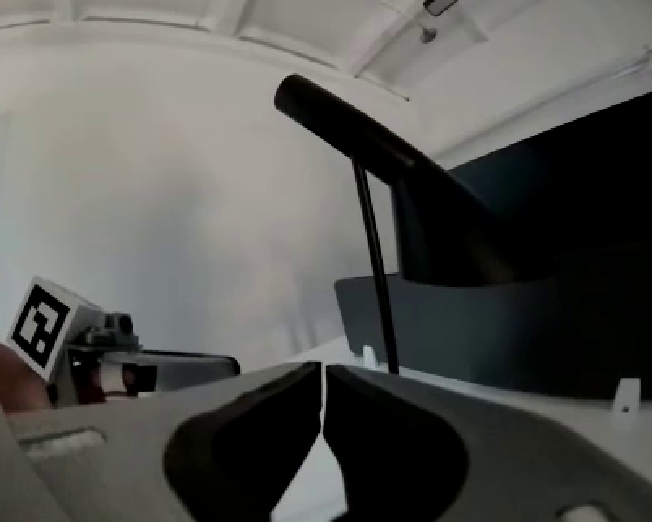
Where in the image do you see the table lamp, and how far from the camera (in feet)?
column 368, row 151, 0.7 feet

